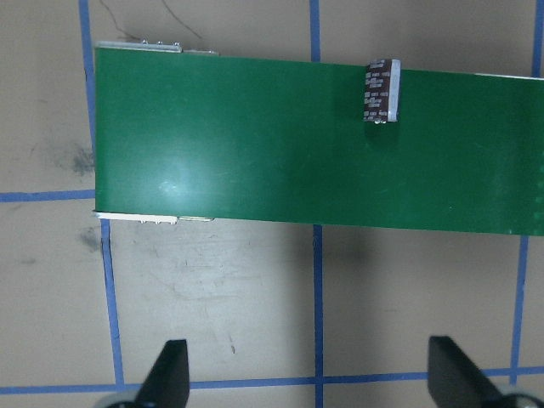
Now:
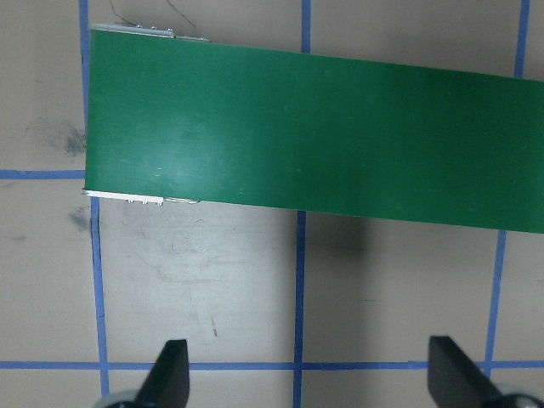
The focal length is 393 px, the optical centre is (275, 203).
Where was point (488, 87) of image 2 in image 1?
[507, 88]
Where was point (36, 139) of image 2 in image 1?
[42, 160]
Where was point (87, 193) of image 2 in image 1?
[98, 215]
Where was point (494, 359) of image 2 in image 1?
[520, 365]
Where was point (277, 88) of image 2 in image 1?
[289, 99]
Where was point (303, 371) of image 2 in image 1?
[325, 386]
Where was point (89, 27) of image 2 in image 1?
[93, 45]
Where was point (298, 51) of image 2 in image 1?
[308, 60]
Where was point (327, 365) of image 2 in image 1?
[349, 378]
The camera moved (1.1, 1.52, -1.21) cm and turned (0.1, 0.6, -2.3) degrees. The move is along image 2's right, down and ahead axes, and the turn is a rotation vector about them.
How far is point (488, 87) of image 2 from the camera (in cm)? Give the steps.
Same point in image 1: (507, 88)
Lens distortion: small
With the camera's turn undone = (507, 88) rotated by (-0.1, -0.6, 2.3) degrees = (506, 99)
Disparity in x = 506 − 488 = 18 px
Pixels from centre = 506 − 275 = 231 px
Depth = (focal length × move right − pixels from centre × move ahead) / disparity = (393 × 1.1 − 231 × (-1.21)) / 18 = (432.3 − (-279.51)) / 18 = 711.81 / 18 = 39.5 cm
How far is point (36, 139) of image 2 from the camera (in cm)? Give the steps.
Same point in image 1: (42, 160)
Lens distortion: small
With the camera's turn undone = (42, 160) rotated by (-0.1, -0.6, 2.3) degrees = (38, 151)
Disparity in y = 151 − 139 = 12 px
Pixels from centre = 151 − 203 = -52 px
Depth = (focal length × move down − pixels from centre × move ahead) / disparity = (393 × 1.52 − (-52) × (-1.21)) / 12 = (597.36 − 62.92) / 12 = 534.44 / 12 = 44.5 cm
